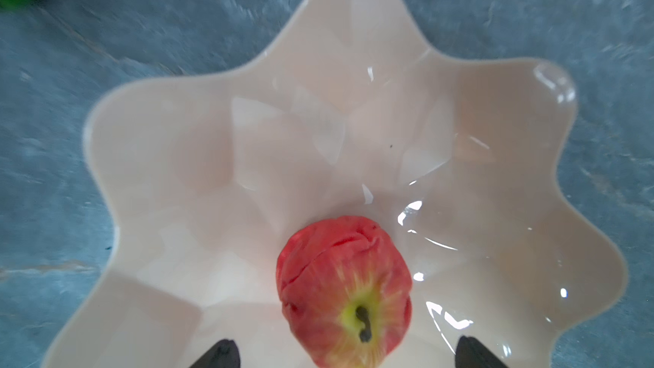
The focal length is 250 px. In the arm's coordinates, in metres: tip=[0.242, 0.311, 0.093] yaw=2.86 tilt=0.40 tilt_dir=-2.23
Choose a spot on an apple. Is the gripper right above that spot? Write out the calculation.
Apple: pixel (343, 274)
Spot straight below the gripper: (339, 334)
Offset right in the image ≈ 0.003 m
Offset up in the image ≈ 0.023 m
Image right, in the arm's axes = (cos(yaw), sin(yaw)) = (cos(2.86), sin(2.86)) = (-0.961, 0.278)
Image up, in the arm's axes = (-sin(yaw), cos(yaw)) = (-0.278, -0.961)
Move = offset right · image right + offset up · image up = 0.003 · (-0.961, 0.278) + 0.023 · (-0.278, -0.961) = (-0.009, -0.021) m
Target = tip + move = (0.242, 0.311) + (-0.009, -0.021) = (0.233, 0.290) m
Length of the move = √((-0.009)² + (-0.021)²) = 0.023 m
Lined up (within 0.02 m)? 0.023 ≥ 0.02, so no
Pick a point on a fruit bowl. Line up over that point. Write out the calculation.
Fruit bowl: pixel (353, 124)
Spot straight below the gripper: (339, 334)
Offset right in the image ≈ 0.014 m
Offset up in the image ≈ 0.087 m
Image right, in the arm's axes = (cos(yaw), sin(yaw)) = (cos(2.86), sin(2.86)) = (-0.961, 0.278)
Image up, in the arm's axes = (-sin(yaw), cos(yaw)) = (-0.278, -0.961)
Move = offset right · image right + offset up · image up = 0.014 · (-0.961, 0.278) + 0.087 · (-0.278, -0.961) = (-0.038, -0.080) m
Target = tip + move = (0.242, 0.311) + (-0.038, -0.080) = (0.204, 0.231) m
Length of the move = √((-0.038)² + (-0.080)²) = 0.089 m
Lined up already (within 0.02 m)? 0.089 ≥ 0.02, so no
